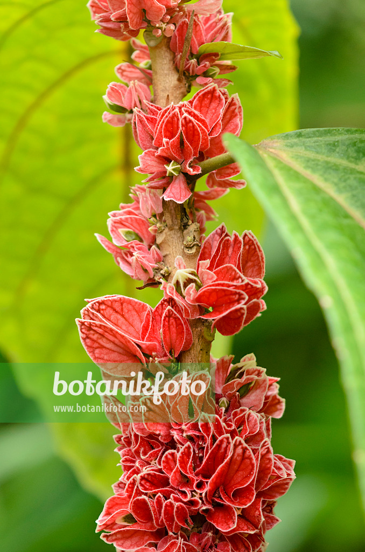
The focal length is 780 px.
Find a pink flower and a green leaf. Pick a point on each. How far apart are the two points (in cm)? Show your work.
Pink flower: at (132, 331), depth ≈ 22.8 cm
Green leaf: at (234, 50), depth ≈ 23.5 cm
Difference in the image plane ≈ 9.0 cm
Depth difference = 23.5 − 22.8 = 0.7 cm
Straight-line distance = √(difference in the image plane² + depth difference²) = √(9.0² + 0.7²) = 9.0 cm
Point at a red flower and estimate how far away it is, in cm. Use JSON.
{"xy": [185, 139], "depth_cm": 22.0}
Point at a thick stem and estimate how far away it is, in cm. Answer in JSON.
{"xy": [174, 209], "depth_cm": 23.4}
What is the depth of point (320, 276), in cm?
17.3
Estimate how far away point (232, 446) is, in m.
0.211
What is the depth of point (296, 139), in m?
0.225
